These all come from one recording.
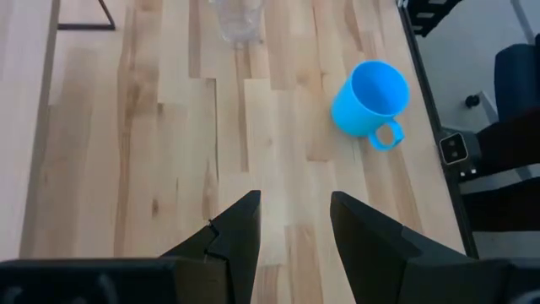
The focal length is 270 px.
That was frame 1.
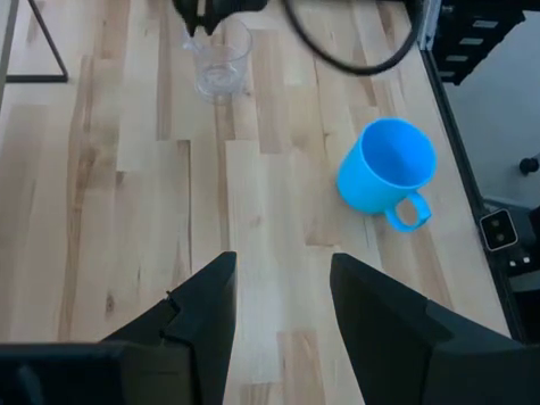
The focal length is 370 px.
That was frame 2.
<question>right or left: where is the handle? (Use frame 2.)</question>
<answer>Right</answer>
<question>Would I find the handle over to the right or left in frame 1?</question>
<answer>Right</answer>
